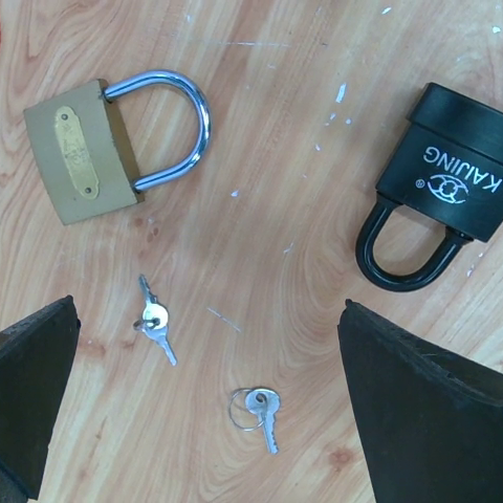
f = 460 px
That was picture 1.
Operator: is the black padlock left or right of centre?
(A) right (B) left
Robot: (A)
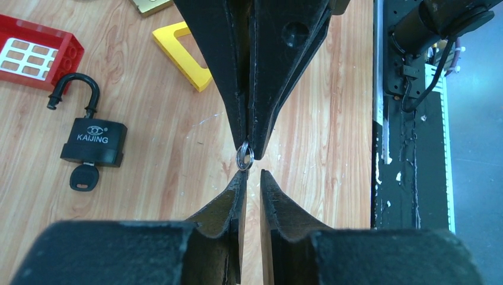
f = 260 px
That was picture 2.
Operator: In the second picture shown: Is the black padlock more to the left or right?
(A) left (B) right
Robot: (A)
